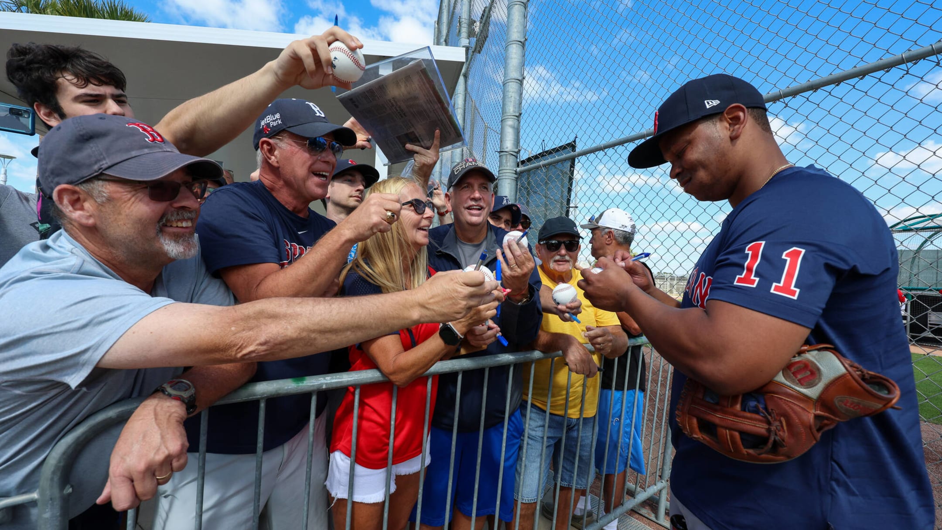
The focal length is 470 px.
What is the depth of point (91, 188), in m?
0.68
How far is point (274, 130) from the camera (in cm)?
106.0
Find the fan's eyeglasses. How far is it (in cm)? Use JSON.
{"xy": [165, 188], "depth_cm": 72.4}
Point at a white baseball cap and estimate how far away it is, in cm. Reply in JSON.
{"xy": [611, 220], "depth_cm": 189.5}
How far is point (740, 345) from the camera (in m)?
0.69
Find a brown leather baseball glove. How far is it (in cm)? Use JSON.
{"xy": [786, 406], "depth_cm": 70.6}
